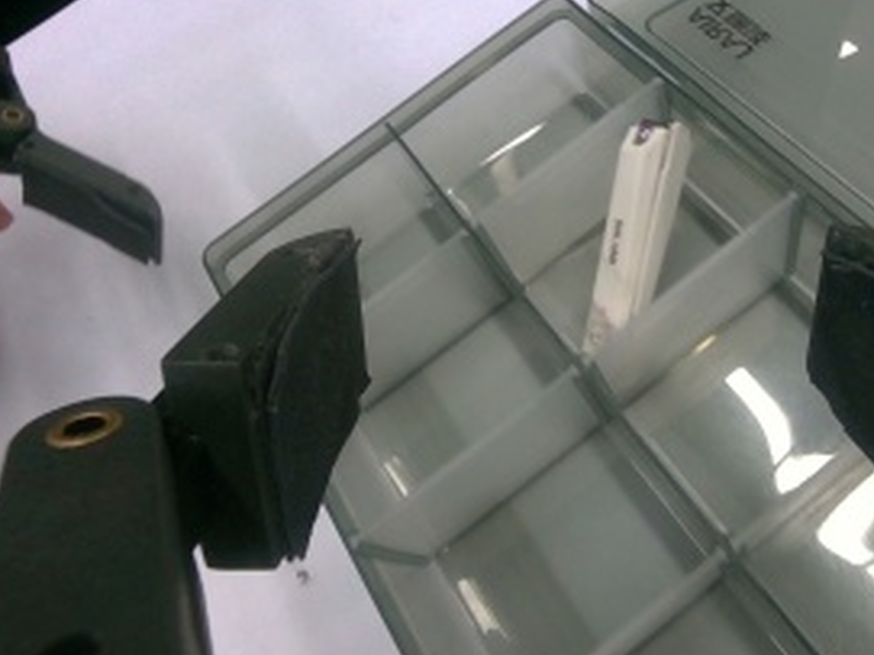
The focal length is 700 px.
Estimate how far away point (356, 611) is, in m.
0.185
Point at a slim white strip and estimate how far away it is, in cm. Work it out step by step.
Location: (630, 237)
Edges: (608, 229), (665, 242)
Apparent span = √((665 - 608)² + (242 - 229)²) = 58 px
Actual span ≈ 1.5 cm
Depth = focal length · actual span / apparent span = 700 · 1.5 / 58 = 18.1 cm
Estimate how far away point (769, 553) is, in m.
0.166
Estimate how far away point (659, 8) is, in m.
0.249
